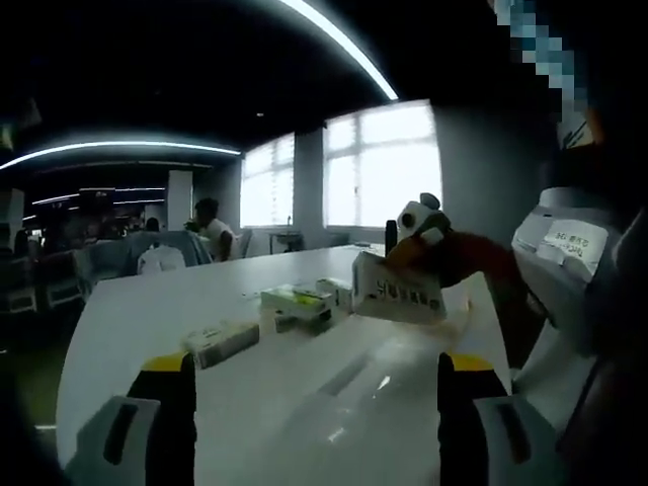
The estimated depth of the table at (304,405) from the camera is 19 centimeters.
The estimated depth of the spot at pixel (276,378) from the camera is 24 centimeters.
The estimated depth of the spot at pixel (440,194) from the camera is 215 centimeters.
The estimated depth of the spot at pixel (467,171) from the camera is 188 centimeters.
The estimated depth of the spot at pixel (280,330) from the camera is 36 centimeters.
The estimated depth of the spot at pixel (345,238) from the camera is 306 centimeters.
